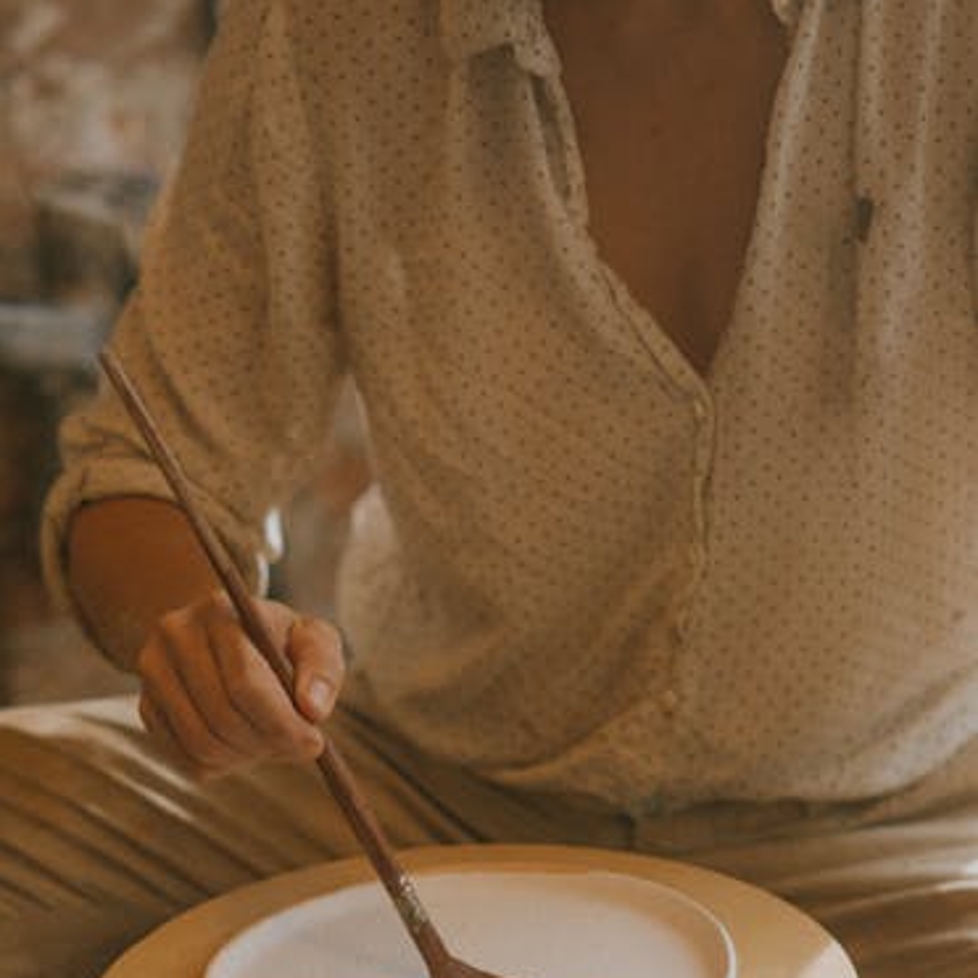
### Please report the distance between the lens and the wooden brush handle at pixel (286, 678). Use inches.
55.5

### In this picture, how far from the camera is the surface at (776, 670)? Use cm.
157.5

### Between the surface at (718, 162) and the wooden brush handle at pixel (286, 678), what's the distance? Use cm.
34.9

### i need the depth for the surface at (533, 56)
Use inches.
60.9

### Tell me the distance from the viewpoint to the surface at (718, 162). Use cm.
156.2

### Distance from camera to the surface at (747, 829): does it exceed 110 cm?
Yes.

